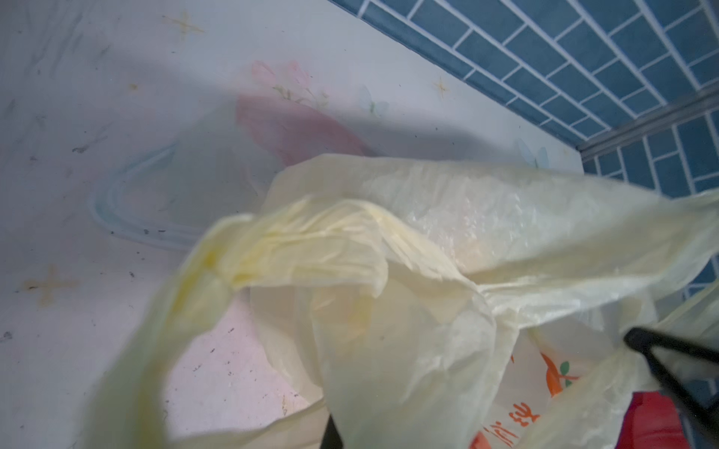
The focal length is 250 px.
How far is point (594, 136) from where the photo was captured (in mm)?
619

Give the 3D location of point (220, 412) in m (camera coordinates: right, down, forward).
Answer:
(-0.095, 0.115, 0.184)

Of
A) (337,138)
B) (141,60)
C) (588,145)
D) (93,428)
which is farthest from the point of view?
(588,145)

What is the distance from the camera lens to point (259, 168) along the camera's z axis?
0.752 ft

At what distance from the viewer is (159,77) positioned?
20.4cm

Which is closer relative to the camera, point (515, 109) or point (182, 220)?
point (182, 220)

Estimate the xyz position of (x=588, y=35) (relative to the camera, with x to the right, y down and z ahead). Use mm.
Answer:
(372, -304, 396)

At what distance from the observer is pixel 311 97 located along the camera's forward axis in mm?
269

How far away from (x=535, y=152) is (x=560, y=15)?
0.210 m

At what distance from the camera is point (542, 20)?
1.221 ft

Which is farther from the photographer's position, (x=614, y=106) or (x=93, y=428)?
(x=614, y=106)

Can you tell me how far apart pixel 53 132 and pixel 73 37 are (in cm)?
7.1

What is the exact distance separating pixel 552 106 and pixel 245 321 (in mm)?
702

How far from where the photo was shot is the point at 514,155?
463mm

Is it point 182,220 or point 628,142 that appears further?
point 628,142

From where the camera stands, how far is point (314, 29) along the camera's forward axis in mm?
289

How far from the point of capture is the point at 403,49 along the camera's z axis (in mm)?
359

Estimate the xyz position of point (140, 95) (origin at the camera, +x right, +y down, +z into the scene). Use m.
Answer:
(-0.163, -0.108, 0.196)

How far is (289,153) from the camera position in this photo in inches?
9.67

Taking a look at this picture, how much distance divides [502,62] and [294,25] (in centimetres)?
37.1

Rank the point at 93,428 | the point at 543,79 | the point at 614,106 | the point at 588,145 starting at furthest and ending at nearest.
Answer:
the point at 588,145, the point at 614,106, the point at 543,79, the point at 93,428

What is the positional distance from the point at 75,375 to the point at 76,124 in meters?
0.156

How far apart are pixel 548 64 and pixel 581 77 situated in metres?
0.087
